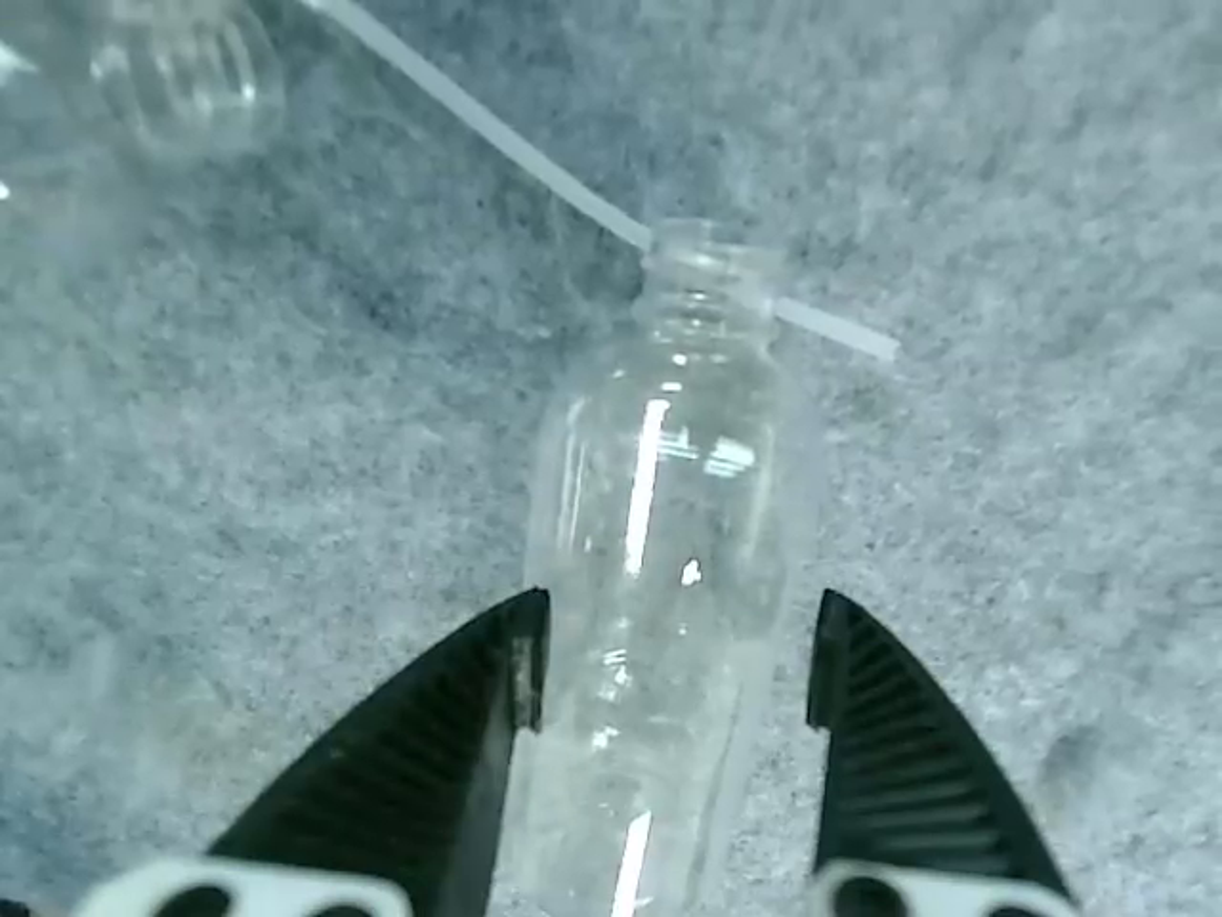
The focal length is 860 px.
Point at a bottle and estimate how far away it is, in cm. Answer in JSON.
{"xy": [655, 553], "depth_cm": 14.4}
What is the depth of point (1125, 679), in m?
0.164
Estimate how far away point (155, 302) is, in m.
0.141
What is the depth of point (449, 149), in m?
0.129
